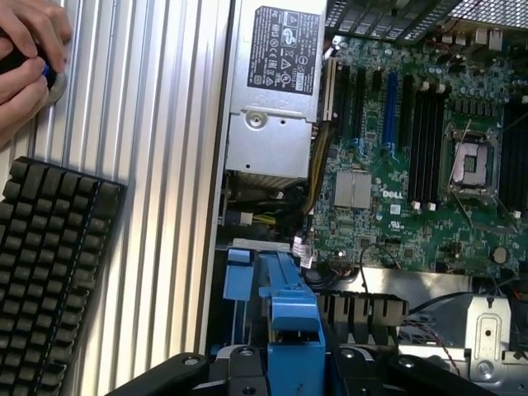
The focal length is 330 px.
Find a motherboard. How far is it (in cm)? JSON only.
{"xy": [426, 181], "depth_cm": 40.0}
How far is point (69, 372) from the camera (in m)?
0.367
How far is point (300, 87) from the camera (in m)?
0.243
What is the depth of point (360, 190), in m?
0.387
